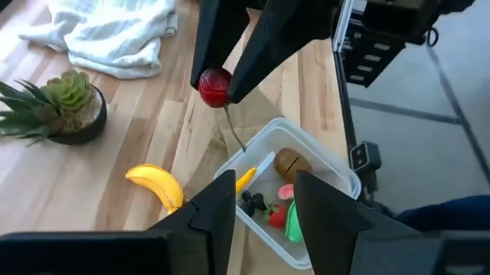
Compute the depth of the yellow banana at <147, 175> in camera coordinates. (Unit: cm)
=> 36.1
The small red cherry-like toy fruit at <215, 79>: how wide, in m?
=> 0.018
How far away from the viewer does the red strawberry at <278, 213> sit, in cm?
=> 37.3
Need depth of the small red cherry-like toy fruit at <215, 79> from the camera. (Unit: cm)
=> 14.4
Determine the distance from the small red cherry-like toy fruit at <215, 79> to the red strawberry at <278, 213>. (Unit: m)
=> 0.279
